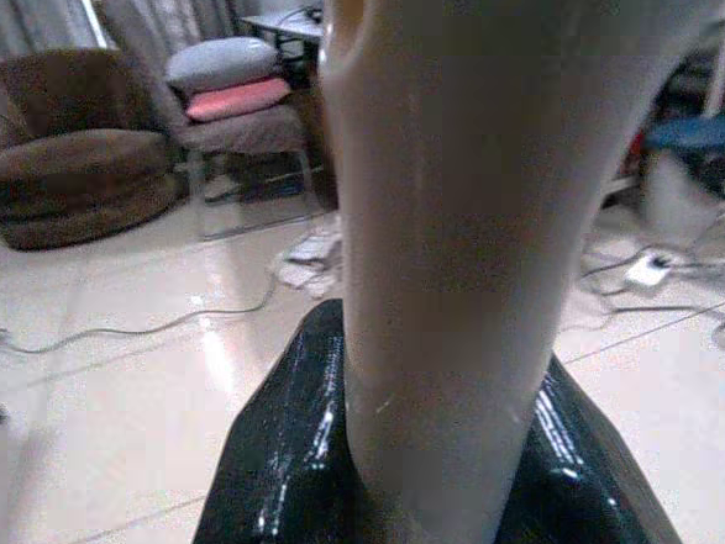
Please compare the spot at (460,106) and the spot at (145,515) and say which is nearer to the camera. The spot at (460,106)
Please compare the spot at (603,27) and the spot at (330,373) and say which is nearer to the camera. The spot at (603,27)
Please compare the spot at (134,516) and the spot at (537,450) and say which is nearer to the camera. The spot at (537,450)
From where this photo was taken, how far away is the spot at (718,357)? Roughly 1.009 m
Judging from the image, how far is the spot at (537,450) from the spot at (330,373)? Roughly 0.026 m
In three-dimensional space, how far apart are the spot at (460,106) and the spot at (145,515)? Roughly 1.041 m
